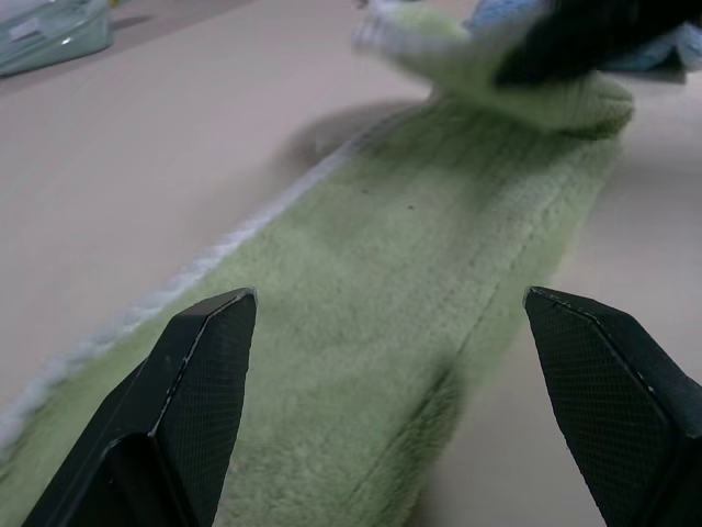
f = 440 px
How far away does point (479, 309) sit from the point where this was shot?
It's about 14.5 centimetres away.
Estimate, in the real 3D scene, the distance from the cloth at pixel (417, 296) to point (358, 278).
Best guess: 2.3 centimetres.
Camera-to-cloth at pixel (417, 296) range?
Roughly 15.0 centimetres from the viewpoint.
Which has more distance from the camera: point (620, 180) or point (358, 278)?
Point (620, 180).
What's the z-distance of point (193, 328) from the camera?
I'd say 7.3 centimetres.
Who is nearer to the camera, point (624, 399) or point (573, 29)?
Going with point (624, 399).
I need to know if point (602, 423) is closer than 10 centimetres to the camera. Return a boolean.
true
